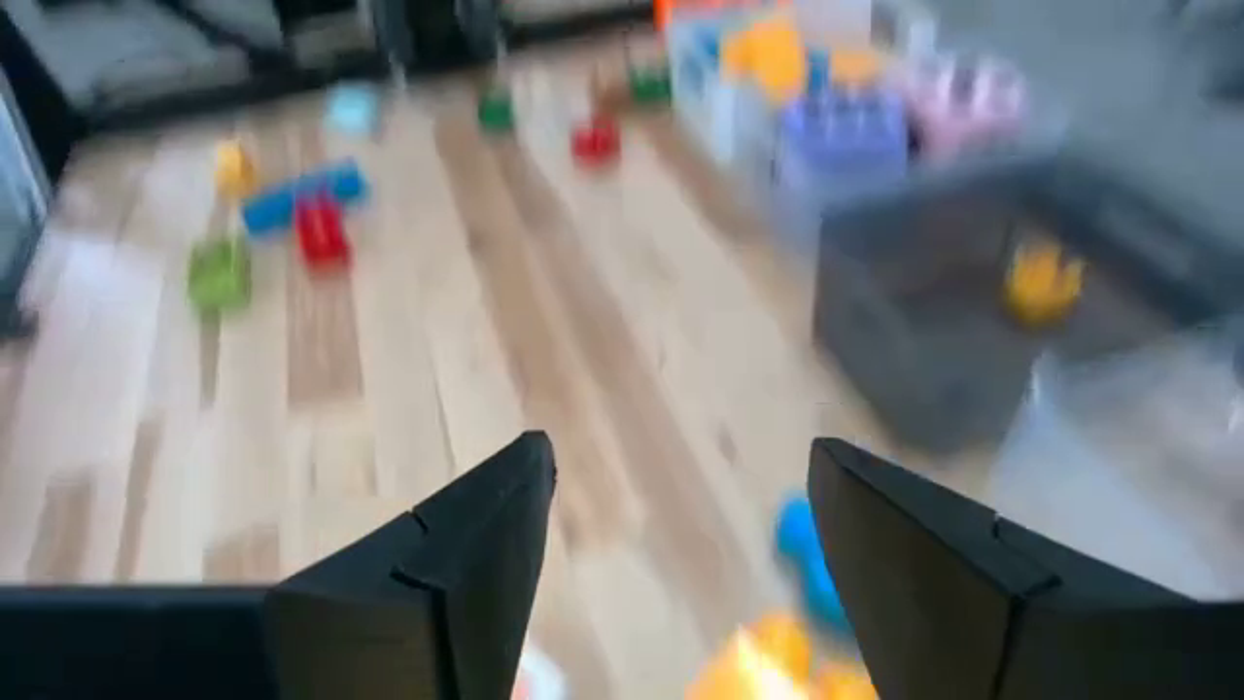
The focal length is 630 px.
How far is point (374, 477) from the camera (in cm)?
35.0
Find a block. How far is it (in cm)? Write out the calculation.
Position in the image: (218, 280)
Opposite edges: (219, 240), (219, 312)
Span in pixels = 312 - 240 = 72 px
Actual span: about 5.4 cm
Depth = focal length * actual span / span in pixels = 630 * 5.4 / 72 = 47.2 cm
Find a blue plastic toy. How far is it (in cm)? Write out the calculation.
Position in the image: (801, 557)
Opposite edges: (787, 507), (824, 621)
Span in pixels = sqrt((824 - 787)^2 + (621 - 507)^2) = 120 px
Actual span: about 5.4 cm
Depth = focal length * actual span / span in pixels = 630 * 5.4 / 120 = 28.4 cm
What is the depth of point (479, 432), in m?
0.367
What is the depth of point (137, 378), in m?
0.403
